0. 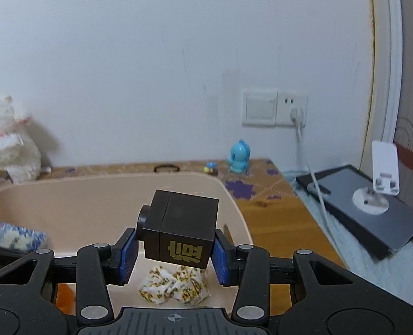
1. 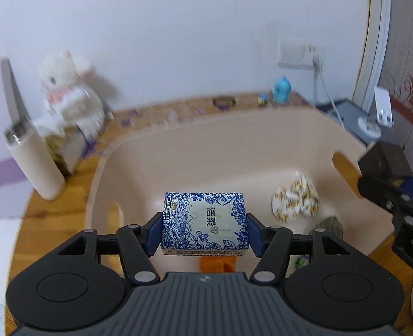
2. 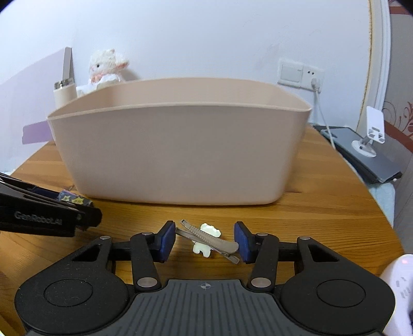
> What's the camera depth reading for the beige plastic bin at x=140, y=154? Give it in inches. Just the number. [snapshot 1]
9.5
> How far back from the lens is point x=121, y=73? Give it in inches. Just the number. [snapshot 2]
22.7
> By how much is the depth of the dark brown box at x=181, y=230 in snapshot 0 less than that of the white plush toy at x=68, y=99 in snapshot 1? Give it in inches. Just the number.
8.9
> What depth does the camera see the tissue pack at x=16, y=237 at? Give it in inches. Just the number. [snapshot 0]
7.2
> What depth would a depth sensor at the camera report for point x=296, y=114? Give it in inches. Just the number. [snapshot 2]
5.6
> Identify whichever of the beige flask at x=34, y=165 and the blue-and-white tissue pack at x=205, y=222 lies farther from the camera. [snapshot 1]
beige flask
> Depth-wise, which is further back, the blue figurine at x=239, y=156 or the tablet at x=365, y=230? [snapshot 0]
blue figurine
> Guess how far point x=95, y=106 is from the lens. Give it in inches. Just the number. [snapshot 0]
23.0
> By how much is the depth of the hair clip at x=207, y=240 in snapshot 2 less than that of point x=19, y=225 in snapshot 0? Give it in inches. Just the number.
6.5
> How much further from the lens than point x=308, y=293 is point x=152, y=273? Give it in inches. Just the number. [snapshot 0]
9.2
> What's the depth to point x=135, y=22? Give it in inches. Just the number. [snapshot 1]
15.0
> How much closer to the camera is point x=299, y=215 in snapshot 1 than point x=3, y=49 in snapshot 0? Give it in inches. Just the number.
8.5
